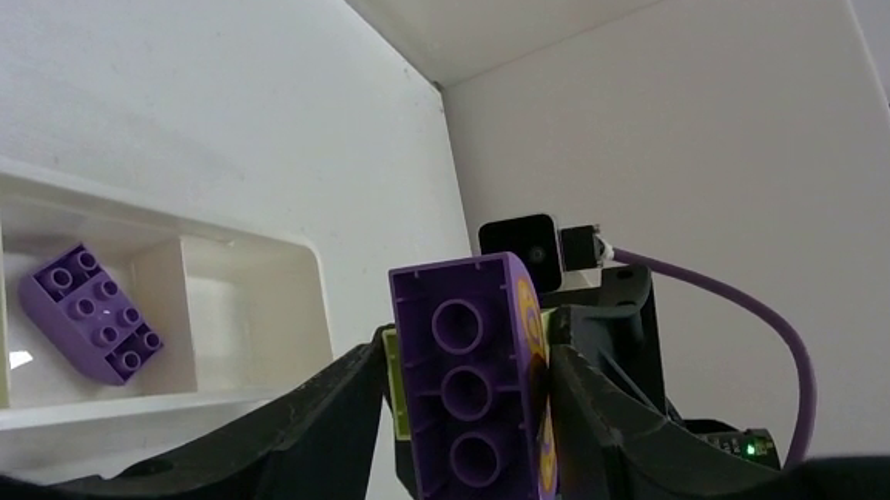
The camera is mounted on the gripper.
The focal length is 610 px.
[request] What's the span of the purple brick at pixel 70,297 along its longest direction (cm)? Number only.
[reply] 6.0
[request] Camera distance of the white container tray at pixel 232,297 (cm)? Number only.
[reply] 38.6
